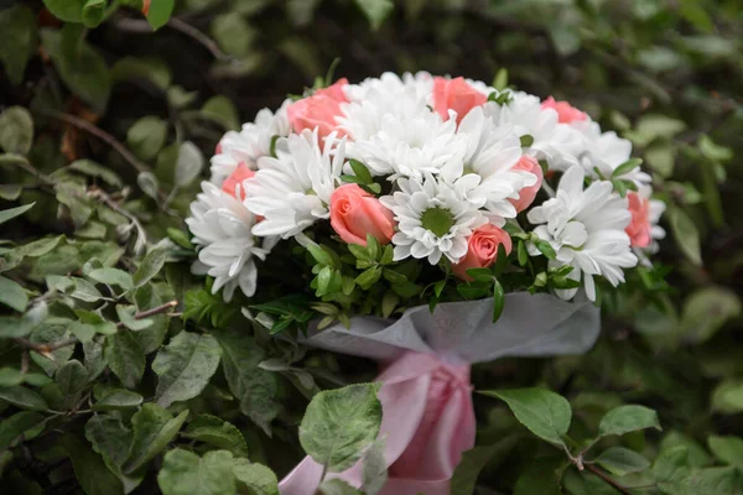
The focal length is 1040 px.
Side to side, the width of the white chrysanthemum flower at (586,230) is about 6.9cm.
The real-world width of the pink rose bud at (359,215) is close to 2.8cm.
The longest visible dimension of the pink rose at (318,110) is 4.0cm.
The longest side of the silver fabric wrap at (469,329) is approximately 17.2cm.
Looking through the camera, the silver fabric wrap at (469,329) is about 59.4cm away.
From the lens, the pink rose bud at (359,215) is about 54.8cm away.
